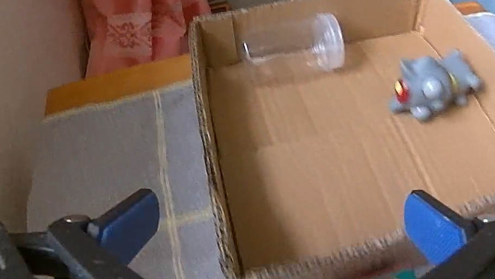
### If only a small saucer is free to put one down on, which would fit on it more easily, the grey figurine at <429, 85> or the cardboard box at <312, 166>?
1: the grey figurine
2: the cardboard box
1: the grey figurine

### Which would need the smaller protective sleeve, the cardboard box at <312, 166> or the grey figurine?
1: the cardboard box
2: the grey figurine
2: the grey figurine

### Going by the picture, should the grey figurine be shifted right or left to make it less off-centre?
1: left
2: right
1: left

### Where should a text box go to avoid covering the grey figurine, left or right?
1: right
2: left
2: left

